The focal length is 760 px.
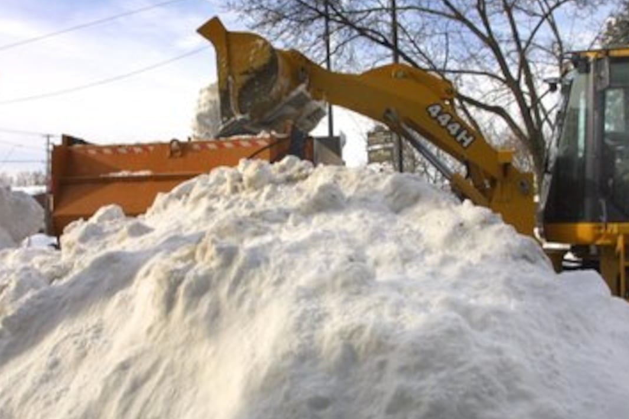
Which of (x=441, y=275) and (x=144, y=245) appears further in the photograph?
(x=144, y=245)

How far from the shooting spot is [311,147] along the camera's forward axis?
377 inches

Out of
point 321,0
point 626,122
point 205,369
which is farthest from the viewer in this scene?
point 321,0

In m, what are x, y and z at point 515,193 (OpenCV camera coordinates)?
(1.92, -0.15, 7.36)

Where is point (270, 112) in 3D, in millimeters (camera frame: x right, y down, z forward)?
(-418, -915, 7221)

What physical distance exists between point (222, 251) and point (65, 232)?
260cm

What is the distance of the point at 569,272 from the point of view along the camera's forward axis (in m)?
5.41

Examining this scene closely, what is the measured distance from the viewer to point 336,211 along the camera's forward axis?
5.09m

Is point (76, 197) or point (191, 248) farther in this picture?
point (76, 197)

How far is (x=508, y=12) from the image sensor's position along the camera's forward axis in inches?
791

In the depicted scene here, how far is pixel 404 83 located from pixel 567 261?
3.01 m

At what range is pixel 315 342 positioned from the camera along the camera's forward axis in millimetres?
3344

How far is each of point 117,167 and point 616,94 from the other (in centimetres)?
582

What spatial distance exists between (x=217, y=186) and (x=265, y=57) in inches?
69.6

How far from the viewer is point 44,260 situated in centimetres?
546

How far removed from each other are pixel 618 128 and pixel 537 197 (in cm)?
293

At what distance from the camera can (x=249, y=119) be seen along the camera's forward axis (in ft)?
23.7

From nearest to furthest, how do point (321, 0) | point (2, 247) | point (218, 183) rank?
point (218, 183)
point (2, 247)
point (321, 0)

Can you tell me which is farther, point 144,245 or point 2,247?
point 2,247

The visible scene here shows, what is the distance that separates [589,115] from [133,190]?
17.4 feet

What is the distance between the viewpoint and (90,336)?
4129 millimetres

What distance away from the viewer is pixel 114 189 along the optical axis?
9452 mm

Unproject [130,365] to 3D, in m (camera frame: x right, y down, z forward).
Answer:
(-0.89, 0.75, 3.67)
